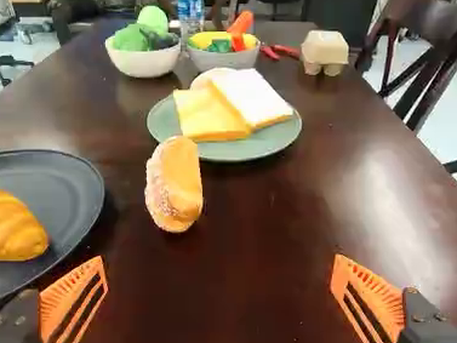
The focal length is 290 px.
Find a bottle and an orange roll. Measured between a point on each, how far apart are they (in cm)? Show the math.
Bottle: pixel (189, 1), depth ~ 61.5 cm
Orange roll: pixel (175, 187), depth ~ 29.5 cm
Gap in the image plane ~ 42.2 cm
Depth gap = 61.5 - 29.5 = 32.0 cm
Straight-line distance = sqrt(gap in the image plane**2 + depth gap**2) = sqrt(42.2**2 + 32.0**2) = 53.0 cm
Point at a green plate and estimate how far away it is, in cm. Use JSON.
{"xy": [267, 142], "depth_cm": 44.8}
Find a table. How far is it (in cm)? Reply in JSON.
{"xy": [245, 318], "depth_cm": 25.3}
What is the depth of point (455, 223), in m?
0.337
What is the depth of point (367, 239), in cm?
31.9
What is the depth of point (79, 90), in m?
0.602
